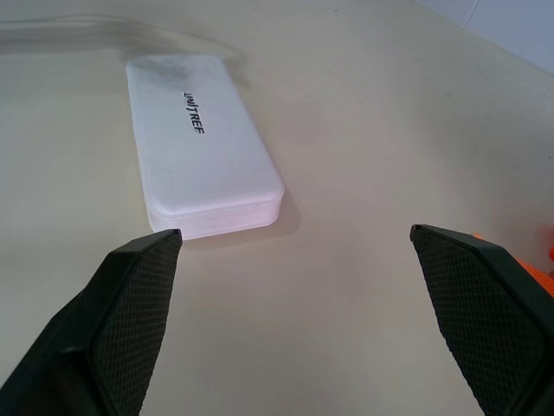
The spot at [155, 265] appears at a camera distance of 8.0 cm.
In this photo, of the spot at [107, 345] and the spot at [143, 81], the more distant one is the spot at [143, 81].
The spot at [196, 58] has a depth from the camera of 27.7 cm.
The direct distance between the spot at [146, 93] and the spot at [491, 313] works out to 24.2 cm.
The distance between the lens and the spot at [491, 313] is 6.7 cm.
